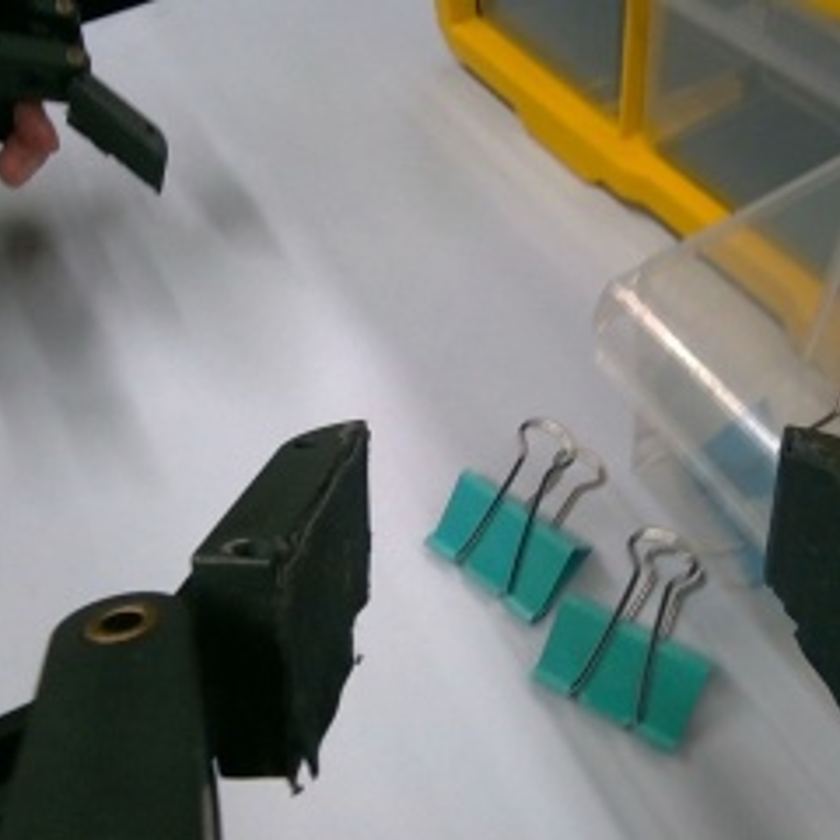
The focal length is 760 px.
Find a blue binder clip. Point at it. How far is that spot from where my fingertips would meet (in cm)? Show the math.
Where the fingertips would meet: at (556, 464), depth ≈ 11.2 cm
Blue binder clip: at (519, 554), depth ≈ 21.7 cm
Ahead = object depth − fingertip depth = 21.7 − 11.2 = 10.5 cm
Right of the fingertips ≈ -0.2 cm
Down from the fingertips ≈ 3.2 cm
Total distance = √(ahead² + right² + down²) = √(10.5² + (-0.2)² + 3.2²) = 11.0 cm
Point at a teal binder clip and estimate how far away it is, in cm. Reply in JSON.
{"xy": [635, 673], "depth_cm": 19.7}
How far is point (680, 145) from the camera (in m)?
0.28
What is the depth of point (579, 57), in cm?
31.1
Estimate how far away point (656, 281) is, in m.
0.15
